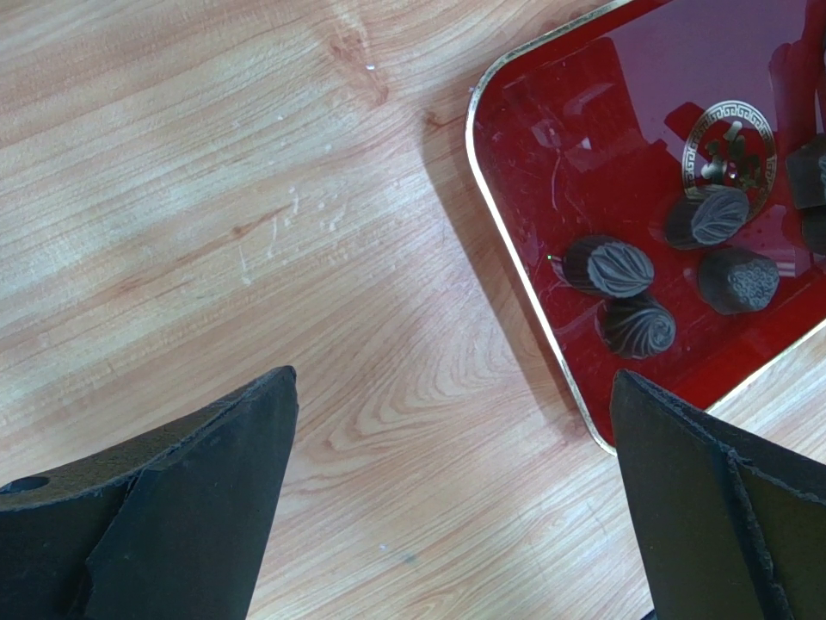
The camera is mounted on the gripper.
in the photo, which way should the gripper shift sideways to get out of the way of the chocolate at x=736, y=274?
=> left
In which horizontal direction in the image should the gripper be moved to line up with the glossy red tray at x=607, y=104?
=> right
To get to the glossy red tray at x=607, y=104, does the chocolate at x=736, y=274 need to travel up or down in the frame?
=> up
